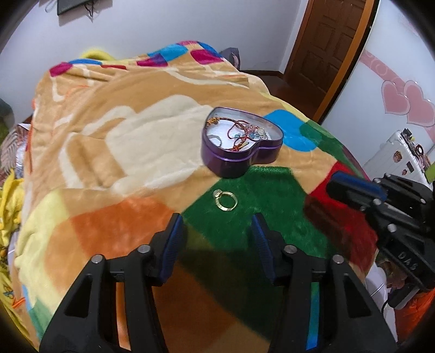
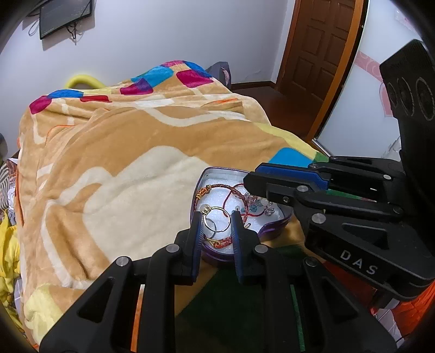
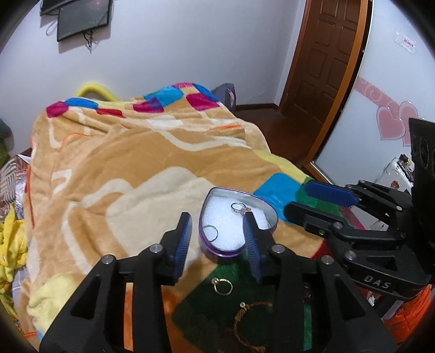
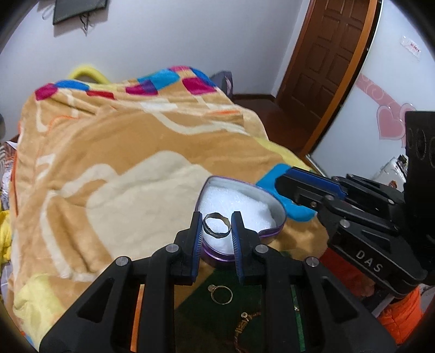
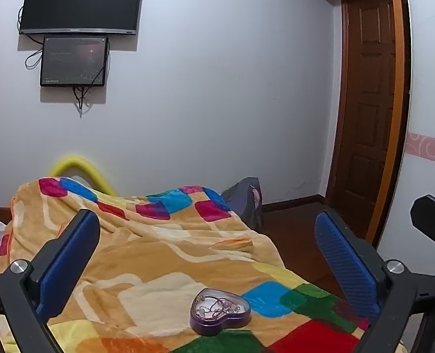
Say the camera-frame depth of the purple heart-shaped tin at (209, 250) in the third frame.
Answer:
Approx. 167mm.
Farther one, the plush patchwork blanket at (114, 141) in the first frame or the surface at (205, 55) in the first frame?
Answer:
The surface at (205, 55) in the first frame.
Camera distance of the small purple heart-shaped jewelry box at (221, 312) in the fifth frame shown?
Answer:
Approx. 394mm.
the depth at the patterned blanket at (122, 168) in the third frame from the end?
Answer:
Approx. 240mm.
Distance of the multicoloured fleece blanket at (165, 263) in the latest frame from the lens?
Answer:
Approx. 522mm.
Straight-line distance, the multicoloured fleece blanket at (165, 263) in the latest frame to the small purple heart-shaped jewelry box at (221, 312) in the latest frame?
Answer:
Approx. 178mm.
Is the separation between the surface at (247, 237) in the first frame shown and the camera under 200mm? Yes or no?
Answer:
Yes.
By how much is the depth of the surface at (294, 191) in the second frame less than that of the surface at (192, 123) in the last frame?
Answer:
1534mm.
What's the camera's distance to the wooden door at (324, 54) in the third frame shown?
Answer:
Approx. 1111mm.
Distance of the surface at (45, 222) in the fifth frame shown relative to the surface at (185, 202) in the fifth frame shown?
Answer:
Approx. 499mm.
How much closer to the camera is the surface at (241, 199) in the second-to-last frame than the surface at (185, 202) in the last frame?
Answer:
761mm.
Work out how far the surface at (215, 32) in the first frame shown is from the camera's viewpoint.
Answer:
Approx. 1050mm.
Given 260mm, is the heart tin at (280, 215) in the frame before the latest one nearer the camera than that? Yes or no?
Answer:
Yes.
